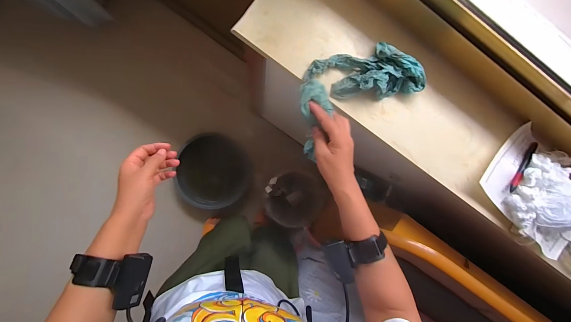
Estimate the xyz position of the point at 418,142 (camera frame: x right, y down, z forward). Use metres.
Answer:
(0.290, -0.041, 0.552)

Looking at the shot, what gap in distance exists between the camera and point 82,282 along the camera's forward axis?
1.101 ft

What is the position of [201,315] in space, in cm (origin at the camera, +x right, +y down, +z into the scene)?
(-9.7, 17.9, 29.3)

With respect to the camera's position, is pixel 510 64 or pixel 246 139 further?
pixel 246 139

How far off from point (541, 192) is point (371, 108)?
1.363 ft

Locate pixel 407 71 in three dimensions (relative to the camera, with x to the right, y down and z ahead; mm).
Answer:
(240, -175, 496)

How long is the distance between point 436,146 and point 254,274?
19.69 inches

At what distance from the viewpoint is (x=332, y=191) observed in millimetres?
417

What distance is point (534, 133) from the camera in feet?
1.959

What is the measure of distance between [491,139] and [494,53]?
0.195 m

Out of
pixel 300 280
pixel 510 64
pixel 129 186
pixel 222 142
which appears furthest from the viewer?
pixel 222 142

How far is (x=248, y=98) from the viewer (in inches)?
55.41

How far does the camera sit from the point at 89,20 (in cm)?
105.5

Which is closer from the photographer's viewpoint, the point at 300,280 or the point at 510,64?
the point at 510,64

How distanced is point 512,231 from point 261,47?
27.53 inches

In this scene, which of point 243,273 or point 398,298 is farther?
point 243,273

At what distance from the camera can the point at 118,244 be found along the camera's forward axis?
0.365 metres

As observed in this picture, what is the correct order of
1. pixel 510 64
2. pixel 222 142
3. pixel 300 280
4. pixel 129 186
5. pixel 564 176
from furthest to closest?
1. pixel 222 142
2. pixel 300 280
3. pixel 564 176
4. pixel 510 64
5. pixel 129 186

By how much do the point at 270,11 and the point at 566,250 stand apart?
0.880m

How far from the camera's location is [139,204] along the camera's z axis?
0.387 metres

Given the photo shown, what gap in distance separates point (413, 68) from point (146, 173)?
516 mm

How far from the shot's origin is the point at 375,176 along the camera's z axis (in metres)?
0.980

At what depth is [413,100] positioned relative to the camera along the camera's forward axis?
0.542 meters
